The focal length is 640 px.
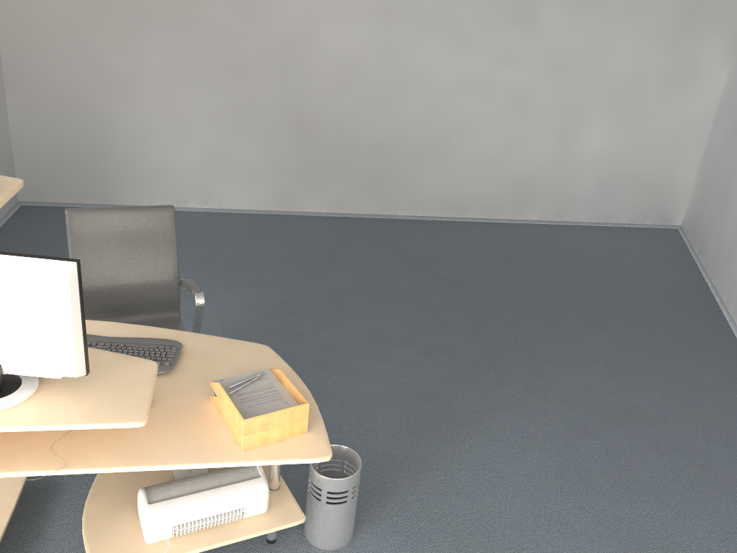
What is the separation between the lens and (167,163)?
19.7 ft

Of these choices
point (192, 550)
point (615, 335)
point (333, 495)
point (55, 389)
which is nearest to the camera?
point (55, 389)

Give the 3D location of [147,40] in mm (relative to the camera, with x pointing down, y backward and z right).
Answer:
(-2050, -5551, -1925)

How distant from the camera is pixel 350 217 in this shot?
6539 mm

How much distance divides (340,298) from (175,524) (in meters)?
2.71

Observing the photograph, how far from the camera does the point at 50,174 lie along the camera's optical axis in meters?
5.85

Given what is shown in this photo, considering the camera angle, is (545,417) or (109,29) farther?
(109,29)

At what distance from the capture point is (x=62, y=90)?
18.3ft

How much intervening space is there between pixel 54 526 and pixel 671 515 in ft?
8.90

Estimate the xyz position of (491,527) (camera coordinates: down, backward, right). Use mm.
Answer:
(1100, -2799, 538)

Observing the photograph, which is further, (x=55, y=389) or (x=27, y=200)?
(x=27, y=200)

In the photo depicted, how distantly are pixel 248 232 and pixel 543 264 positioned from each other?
2711mm

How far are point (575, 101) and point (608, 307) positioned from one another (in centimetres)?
249

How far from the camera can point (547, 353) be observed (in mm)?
4296

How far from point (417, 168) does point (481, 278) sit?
1629mm

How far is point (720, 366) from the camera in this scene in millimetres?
4384

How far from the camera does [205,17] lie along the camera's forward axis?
5562 mm

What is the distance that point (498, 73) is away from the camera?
6250 mm

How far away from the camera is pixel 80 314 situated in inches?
72.7

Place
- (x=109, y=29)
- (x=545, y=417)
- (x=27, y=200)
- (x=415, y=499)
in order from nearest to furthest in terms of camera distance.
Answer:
(x=415, y=499), (x=545, y=417), (x=109, y=29), (x=27, y=200)

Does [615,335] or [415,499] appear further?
[615,335]

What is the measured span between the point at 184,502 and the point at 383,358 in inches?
78.4

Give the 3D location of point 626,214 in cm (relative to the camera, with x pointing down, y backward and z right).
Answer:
(-69, -718, 290)
